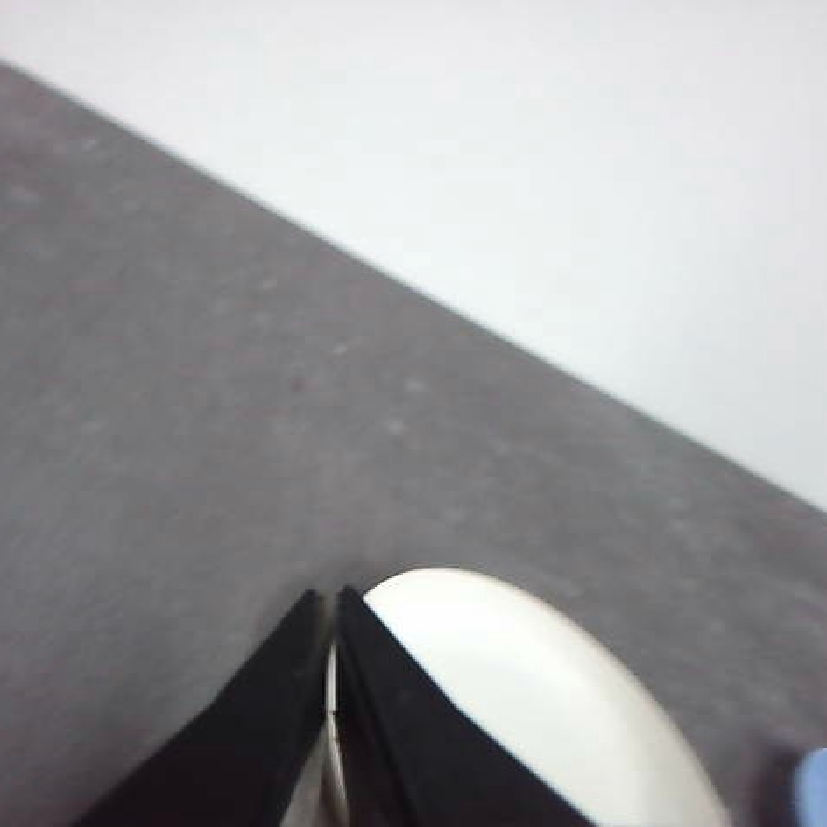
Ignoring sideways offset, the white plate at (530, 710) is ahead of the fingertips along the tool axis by 20 cm.
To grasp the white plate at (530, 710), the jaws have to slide right.
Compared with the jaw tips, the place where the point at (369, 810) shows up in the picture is lower.
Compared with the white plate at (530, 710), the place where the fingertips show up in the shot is higher.
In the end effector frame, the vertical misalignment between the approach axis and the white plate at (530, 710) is 19 cm down.
